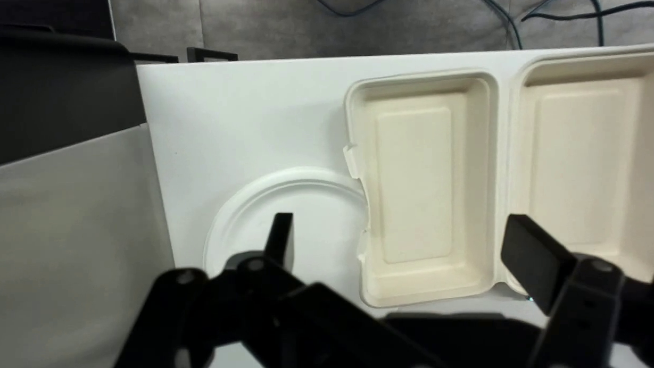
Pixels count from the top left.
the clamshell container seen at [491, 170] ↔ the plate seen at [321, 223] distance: 18.8 centimetres
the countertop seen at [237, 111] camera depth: 40.1 centimetres
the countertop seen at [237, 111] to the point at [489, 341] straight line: 35.6 centimetres
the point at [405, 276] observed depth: 42.3 centimetres
